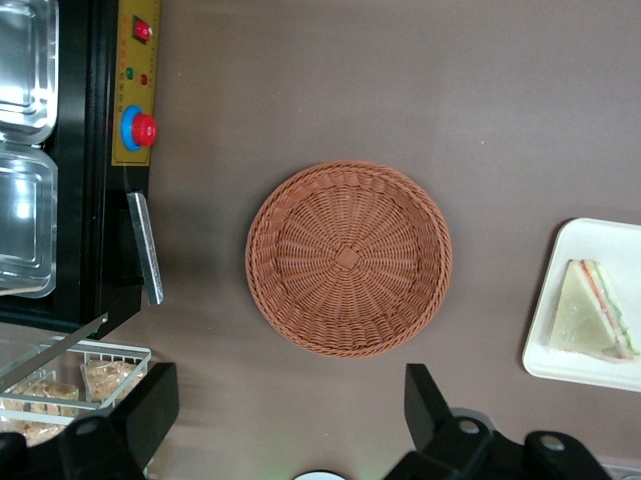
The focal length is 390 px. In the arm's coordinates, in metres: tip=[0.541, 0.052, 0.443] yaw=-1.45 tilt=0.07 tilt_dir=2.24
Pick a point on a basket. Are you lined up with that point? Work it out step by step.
Basket: at (350, 258)
Where the gripper would land: (330, 222)
Gap right in the picture ≈ 0.030 m
Gap up in the picture ≈ -0.055 m
Picture right, in the arm's axes = (cos(yaw), sin(yaw)) = (cos(-1.45), sin(-1.45)) = (0.121, -0.993)
Picture up, in the arm's axes = (-sin(yaw), cos(yaw)) = (0.993, 0.121)
Move = gap right × picture right + gap up × picture up = 0.030 × (0.121, -0.993) + (-0.055) × (0.993, 0.121) = (-0.051, -0.036) m
Goal = tip + move = (0.541, 0.052) + (-0.051, -0.036) = (0.490, 0.016) m
Distance to move = √((-0.051)² + (-0.036)²) = 0.062 m
Lined up (within 0.02 m)? 0.062 ≥ 0.02, so no
